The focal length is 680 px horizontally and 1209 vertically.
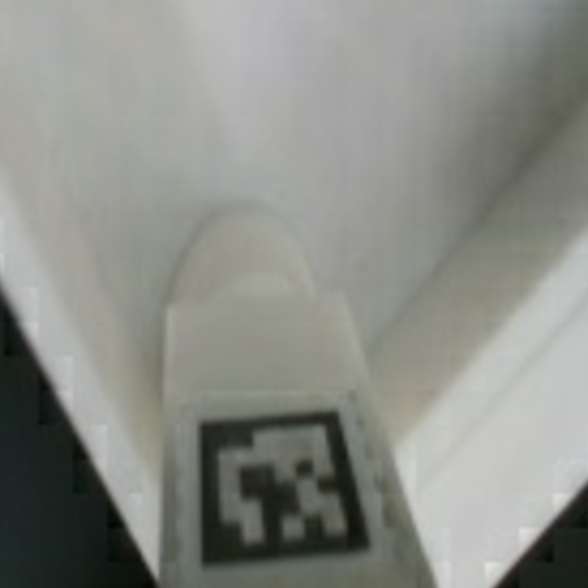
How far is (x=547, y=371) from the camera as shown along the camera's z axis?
13.2 cm

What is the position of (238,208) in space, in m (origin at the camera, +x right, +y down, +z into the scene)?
(-0.012, -0.010, 0.142)

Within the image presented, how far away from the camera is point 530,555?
175mm

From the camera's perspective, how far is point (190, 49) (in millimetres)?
135

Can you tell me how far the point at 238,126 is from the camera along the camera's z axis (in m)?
0.139

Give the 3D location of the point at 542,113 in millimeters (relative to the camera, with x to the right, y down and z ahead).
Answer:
(53, -22, 151)

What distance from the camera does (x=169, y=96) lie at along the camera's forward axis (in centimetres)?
13.6

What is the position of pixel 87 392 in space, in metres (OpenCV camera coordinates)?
(-0.038, 0.010, 0.123)

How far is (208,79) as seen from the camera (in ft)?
0.447

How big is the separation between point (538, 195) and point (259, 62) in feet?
0.199

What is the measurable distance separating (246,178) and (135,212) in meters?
0.023

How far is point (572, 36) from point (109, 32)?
3.77 inches

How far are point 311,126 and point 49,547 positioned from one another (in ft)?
0.262

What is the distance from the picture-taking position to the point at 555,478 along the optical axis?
13.5cm

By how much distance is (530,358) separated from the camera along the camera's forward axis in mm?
132

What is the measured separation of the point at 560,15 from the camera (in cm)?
14.7

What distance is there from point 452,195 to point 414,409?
0.031m

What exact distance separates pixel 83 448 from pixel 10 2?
5.5 cm
